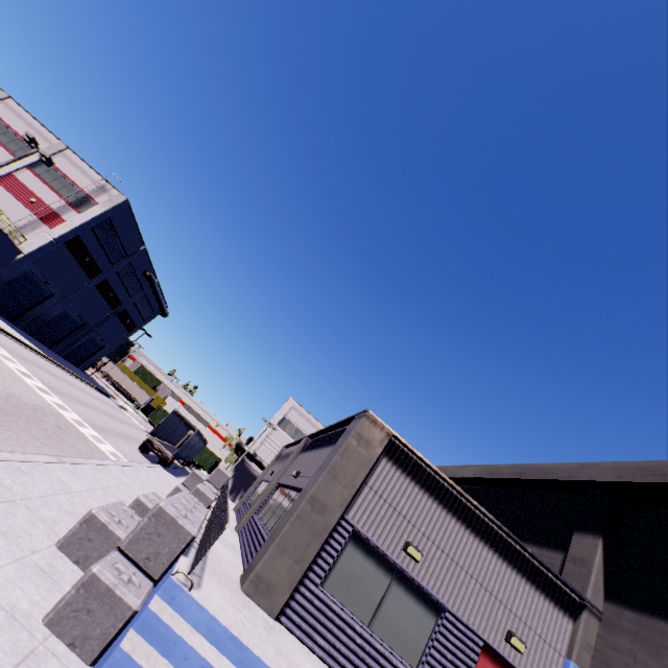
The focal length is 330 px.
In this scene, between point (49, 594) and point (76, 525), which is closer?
point (49, 594)

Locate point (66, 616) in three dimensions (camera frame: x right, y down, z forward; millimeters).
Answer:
(-3826, 4035, 4773)

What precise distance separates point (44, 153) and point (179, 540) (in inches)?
1123

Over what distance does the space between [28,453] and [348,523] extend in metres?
9.58

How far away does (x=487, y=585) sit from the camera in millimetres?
8875

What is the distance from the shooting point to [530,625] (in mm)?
8805

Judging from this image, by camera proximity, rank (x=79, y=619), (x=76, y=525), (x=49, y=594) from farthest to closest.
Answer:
(x=76, y=525) > (x=49, y=594) > (x=79, y=619)

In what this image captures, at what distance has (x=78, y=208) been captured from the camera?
31.6 metres

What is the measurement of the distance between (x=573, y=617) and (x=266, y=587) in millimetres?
8590

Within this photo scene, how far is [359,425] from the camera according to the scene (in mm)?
9266

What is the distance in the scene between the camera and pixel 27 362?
2286 cm

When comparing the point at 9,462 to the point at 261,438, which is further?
the point at 261,438

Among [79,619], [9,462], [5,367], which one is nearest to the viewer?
[79,619]

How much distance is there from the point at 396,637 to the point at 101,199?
39836 millimetres

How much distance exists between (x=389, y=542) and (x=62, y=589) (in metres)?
6.78

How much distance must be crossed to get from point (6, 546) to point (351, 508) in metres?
6.68

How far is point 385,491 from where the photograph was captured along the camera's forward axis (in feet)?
29.6

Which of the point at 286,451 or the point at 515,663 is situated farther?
the point at 286,451

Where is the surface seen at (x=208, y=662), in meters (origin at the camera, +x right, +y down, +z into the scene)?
(-1.66, 4.33, 4.41)

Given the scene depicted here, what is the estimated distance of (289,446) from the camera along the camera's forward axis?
72.3ft

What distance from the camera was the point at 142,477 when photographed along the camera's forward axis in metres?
17.8

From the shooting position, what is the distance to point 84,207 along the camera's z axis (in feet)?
104

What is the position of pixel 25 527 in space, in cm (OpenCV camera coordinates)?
(-580, 364, 628)
